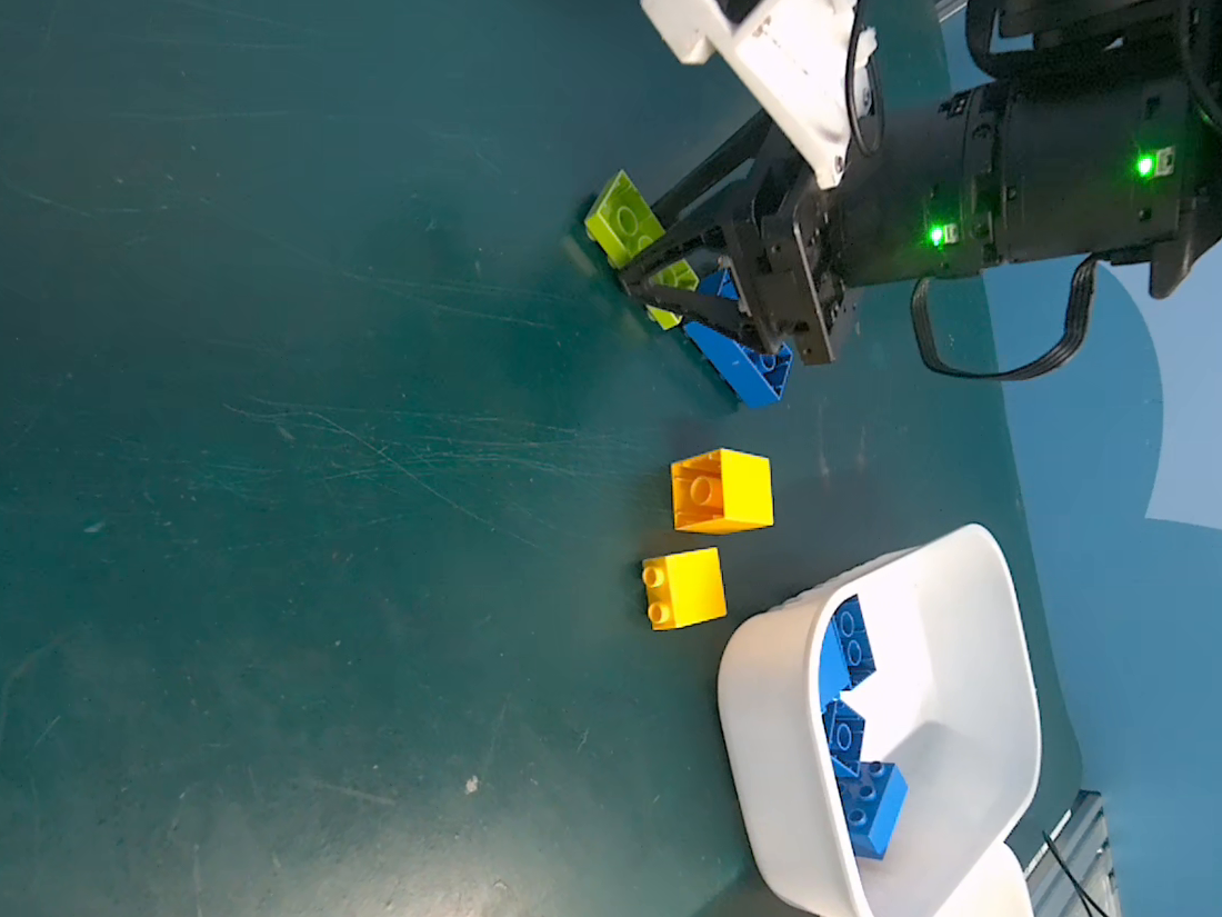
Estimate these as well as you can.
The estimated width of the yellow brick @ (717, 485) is 2 in.
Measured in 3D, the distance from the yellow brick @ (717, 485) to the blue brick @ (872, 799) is 7 in.
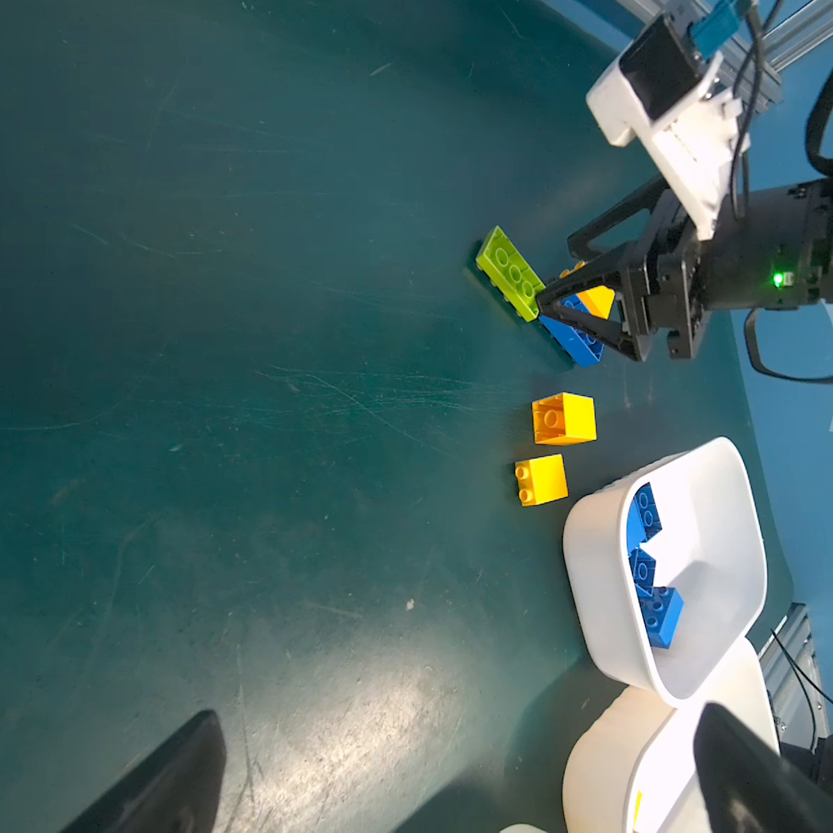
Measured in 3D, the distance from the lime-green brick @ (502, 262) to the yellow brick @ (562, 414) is 5 in.
